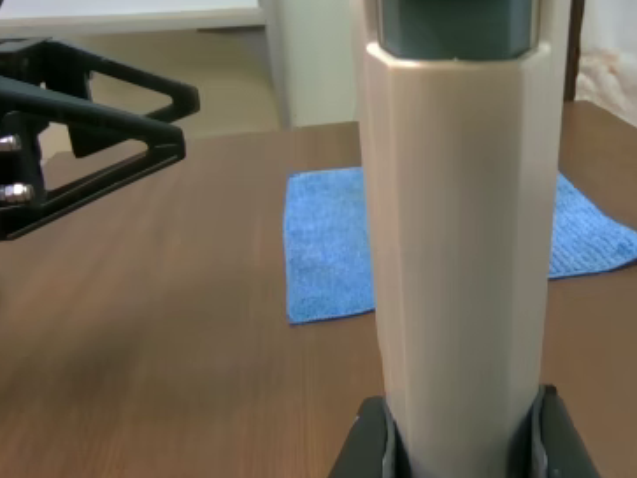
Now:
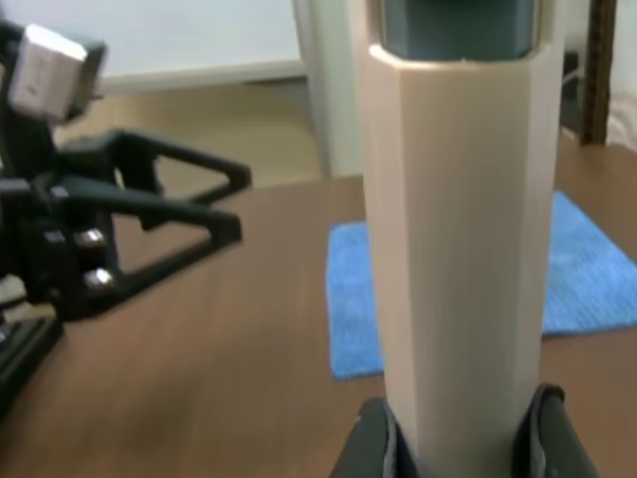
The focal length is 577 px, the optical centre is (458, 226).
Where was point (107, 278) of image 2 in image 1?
[23, 190]
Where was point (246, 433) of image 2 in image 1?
[194, 377]
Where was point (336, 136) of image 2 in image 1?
[295, 90]
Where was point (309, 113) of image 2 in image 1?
[267, 64]
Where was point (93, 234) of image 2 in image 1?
[5, 138]
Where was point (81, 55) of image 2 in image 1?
out of view
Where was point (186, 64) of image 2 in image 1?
[134, 6]
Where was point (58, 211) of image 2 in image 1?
out of view
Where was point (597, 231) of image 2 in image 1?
[566, 182]
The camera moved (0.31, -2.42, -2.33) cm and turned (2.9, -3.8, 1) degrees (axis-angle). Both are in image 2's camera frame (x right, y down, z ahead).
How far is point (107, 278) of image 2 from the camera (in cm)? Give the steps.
Match in image 1: (23, 190)
Lens distortion: small
Corrected for the turn = (23, 190) rotated by (-2.9, 3.8, -1) degrees = (81, 227)
Parallax in y = 227 - 278 = -51 px
Pixels from centre = 227 - 226 = 1 px
Depth = (focal length * move down - pixels from centre * move ahead) / parallax = (577 * (-2.42) - 1 * (-2.33)) / (-51) = (-1396.34 - (-2.33)) / (-51) = -1394.01 / (-51) = 27.3 cm
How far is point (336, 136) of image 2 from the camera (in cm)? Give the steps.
Match in image 1: (295, 90)
Lens distortion: small
Corrected for the turn = (295, 90) rotated by (-2.9, 3.8, -1) degrees = (335, 125)
Parallax in y = 125 - 136 = -11 px
Pixels from centre = 125 - 226 = -101 px
Depth = (focal length * move down - pixels from centre * move ahead) / parallax = (577 * (-2.42) - (-101) * (-2.33)) / (-11) = (-1396.34 - 235.33) / (-11) = -1631.67 / (-11) = 148.3 cm
